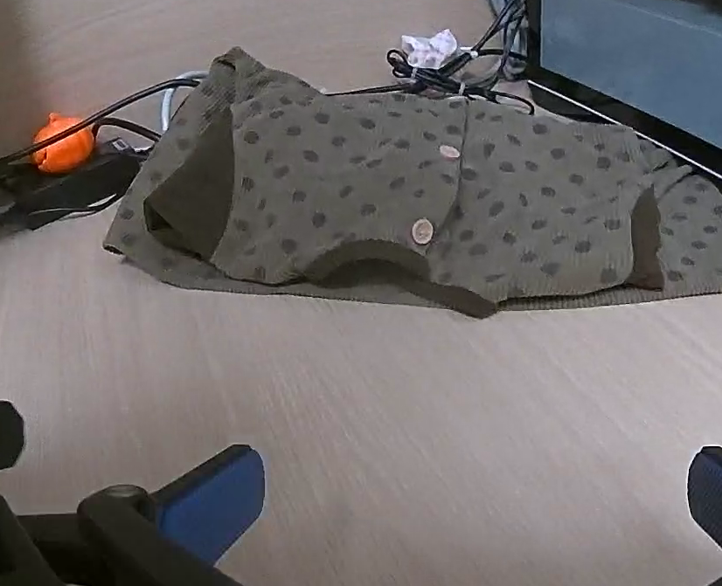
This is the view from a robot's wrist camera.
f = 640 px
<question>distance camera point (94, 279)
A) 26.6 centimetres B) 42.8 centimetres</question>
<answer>B)</answer>
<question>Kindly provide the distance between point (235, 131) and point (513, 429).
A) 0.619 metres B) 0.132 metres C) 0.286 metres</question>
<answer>C)</answer>
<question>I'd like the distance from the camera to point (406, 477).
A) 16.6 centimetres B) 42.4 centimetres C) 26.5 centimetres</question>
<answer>C)</answer>
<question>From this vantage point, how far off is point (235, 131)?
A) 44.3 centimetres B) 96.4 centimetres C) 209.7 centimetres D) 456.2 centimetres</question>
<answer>A)</answer>
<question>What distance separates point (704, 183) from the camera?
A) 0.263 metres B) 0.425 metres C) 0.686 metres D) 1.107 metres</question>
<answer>B)</answer>
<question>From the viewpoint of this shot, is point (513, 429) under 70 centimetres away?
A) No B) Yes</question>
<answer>B)</answer>
